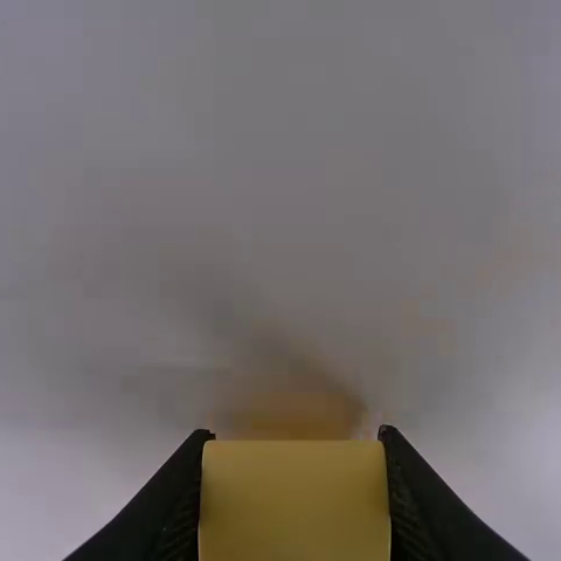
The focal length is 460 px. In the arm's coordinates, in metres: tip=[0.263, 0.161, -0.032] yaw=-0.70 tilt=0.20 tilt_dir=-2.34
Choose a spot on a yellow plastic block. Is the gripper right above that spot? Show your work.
Yellow plastic block: at (293, 504)
Spot straight below the gripper: (293, 453)
Gap right in the picture: about 0.000 m
Gap up in the picture: about 0.006 m (measured in the arm's xy plane; from this camera angle, the point appears below the landing spot)
Picture right, in the arm's axes = (cos(yaw), sin(yaw)) = (cos(-0.70), sin(-0.70)) = (0.765, -0.644)
Picture up, in the arm's axes = (-sin(yaw), cos(yaw)) = (0.644, 0.765)
Move = gap right * picture right + gap up * picture up = 0.000 * (0.765, -0.644) + 0.006 * (0.644, 0.765) = (0.004, 0.005) m
Goal = tip + move = (0.263, 0.161) + (0.004, 0.005) = (0.267, 0.166) m
Length of the move = sqrt(0.004^2 + 0.005^2) = 0.006 m
Lined up (within 0.02 m)? 0.006 < 0.02, so yes
